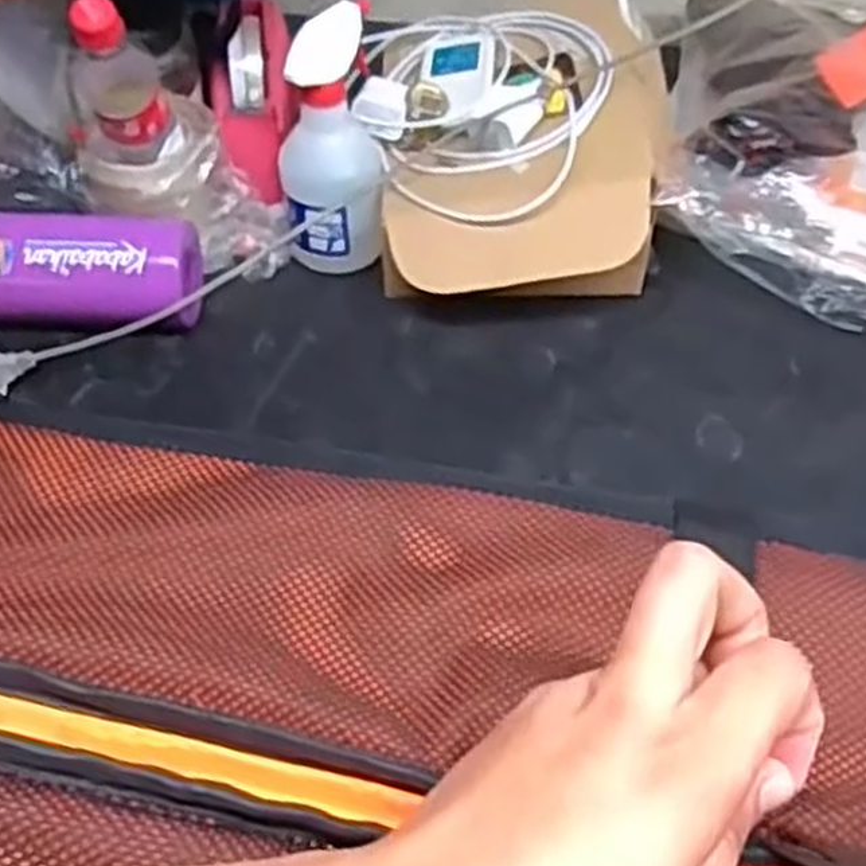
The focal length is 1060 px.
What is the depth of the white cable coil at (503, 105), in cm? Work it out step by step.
Edge pixels: (351, 97), (608, 97)
Real size ≈ 20.6 cm
Apparent size = 608 - 351 = 257 px
Distance = focal length · real size / apparent size = 1060 · 20.6 / 257 = 85.0 cm
